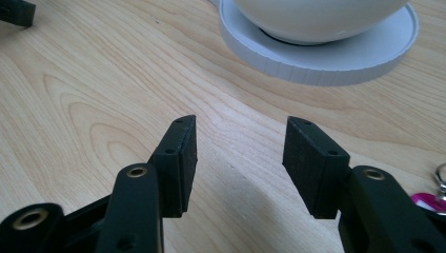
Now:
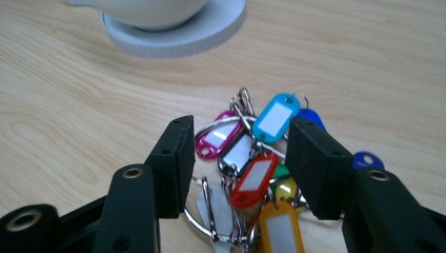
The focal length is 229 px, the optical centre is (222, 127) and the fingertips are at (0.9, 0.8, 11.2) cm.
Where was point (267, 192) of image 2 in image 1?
out of view
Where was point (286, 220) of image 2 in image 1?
out of view
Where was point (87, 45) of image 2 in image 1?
[199, 47]
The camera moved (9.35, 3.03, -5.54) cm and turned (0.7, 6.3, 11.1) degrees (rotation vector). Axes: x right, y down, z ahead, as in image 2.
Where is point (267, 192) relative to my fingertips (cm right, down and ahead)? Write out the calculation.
Match in image 1: out of view, so can't triangulate
Depth by eye ≈ 14.0 cm
Right of the camera = (x − centre x) × depth / focal length = (267 − 222) × 14.0 / 229 = 2.8 cm
Down from the camera = (y − centre y) × depth / focal length = (192 − 127) × 14.0 / 229 = 4.0 cm
From the fingertips = (right, down, depth) − fingertips = (2.8, 4.0, 14.0) − (0.9, 0.8, 11.2) = (1.9, 3.2, 2.8) cm
Between the fingers? no
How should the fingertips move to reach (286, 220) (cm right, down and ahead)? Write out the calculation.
Match in image 1: out of view, so can't triangulate
Depth by eye ≈ 12.9 cm
Right of the camera = (x − centre x) × depth / focal length = (286 − 222) × 12.9 / 229 = 3.6 cm
Down from the camera = (y − centre y) × depth / focal length = (220 − 127) × 12.9 / 229 = 5.2 cm
From the fingertips = (right, down, depth) − fingertips = (3.6, 5.2, 12.9) − (0.9, 0.8, 11.2) = (2.7, 4.4, 1.7) cm
Between the fingers? no
